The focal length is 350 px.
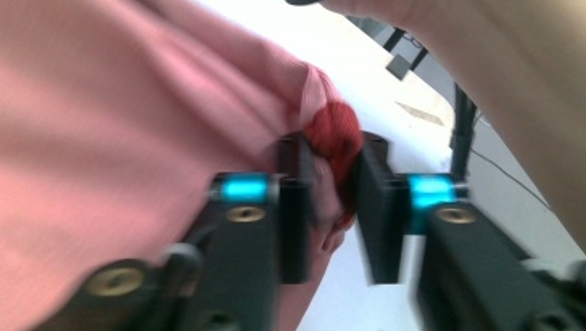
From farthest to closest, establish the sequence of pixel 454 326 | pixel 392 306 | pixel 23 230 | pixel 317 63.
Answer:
pixel 317 63, pixel 392 306, pixel 23 230, pixel 454 326

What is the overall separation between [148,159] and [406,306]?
0.453 feet

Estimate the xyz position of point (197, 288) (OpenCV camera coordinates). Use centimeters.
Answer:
(-1.5, 1.9, 5.4)

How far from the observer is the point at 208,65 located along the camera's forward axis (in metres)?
0.16

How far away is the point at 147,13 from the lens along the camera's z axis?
164 mm

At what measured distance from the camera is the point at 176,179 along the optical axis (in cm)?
13.7

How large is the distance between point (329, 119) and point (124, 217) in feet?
0.25

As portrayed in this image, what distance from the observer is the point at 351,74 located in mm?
279

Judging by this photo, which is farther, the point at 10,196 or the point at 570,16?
the point at 570,16

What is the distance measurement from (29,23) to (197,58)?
0.221ft

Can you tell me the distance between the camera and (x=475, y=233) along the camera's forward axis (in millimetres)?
67

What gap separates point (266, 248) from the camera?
6.2 cm

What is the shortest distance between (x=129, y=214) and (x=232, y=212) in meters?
0.06

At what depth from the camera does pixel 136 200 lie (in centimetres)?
12.6

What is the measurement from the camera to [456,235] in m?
0.07

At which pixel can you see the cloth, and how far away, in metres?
(329, 137), 0.109 metres

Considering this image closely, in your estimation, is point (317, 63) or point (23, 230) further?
point (317, 63)

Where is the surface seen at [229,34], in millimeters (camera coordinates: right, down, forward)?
(-30, -62, 164)
